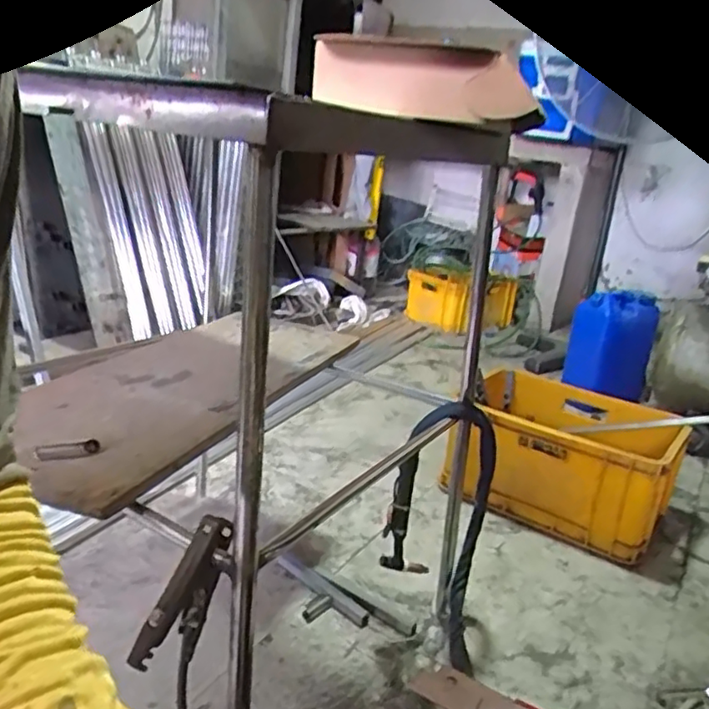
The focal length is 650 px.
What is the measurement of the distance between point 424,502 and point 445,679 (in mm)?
1055

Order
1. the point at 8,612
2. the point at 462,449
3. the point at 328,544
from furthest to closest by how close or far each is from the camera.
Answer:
the point at 328,544, the point at 462,449, the point at 8,612

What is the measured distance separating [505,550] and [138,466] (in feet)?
3.344

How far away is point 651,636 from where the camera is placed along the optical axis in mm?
1273

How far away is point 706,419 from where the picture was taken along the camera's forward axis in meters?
1.619

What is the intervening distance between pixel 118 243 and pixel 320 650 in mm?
1904

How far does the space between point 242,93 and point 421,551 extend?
1195 mm

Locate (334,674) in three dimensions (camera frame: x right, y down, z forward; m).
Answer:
(-0.034, 0.538, 1.085)

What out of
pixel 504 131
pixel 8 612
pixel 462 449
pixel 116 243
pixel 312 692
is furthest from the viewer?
pixel 116 243

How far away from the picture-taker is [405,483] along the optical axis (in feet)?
3.641

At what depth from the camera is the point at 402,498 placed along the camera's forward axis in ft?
3.598

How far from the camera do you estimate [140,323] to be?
2.513 metres

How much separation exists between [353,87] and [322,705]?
34.98 inches

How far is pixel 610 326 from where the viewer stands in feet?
8.188

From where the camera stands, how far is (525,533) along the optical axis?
61.75 inches

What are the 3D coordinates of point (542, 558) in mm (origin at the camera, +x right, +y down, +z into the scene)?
(431, 468, 1480)

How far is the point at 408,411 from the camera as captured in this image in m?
2.219

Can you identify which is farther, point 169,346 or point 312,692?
point 169,346

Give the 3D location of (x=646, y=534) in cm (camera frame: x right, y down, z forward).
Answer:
(65.4, 40.2, 144.3)

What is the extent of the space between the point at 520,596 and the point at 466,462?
0.398 m

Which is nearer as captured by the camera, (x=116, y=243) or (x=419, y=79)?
(x=419, y=79)

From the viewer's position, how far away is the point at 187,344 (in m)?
1.262

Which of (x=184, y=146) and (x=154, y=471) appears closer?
(x=154, y=471)
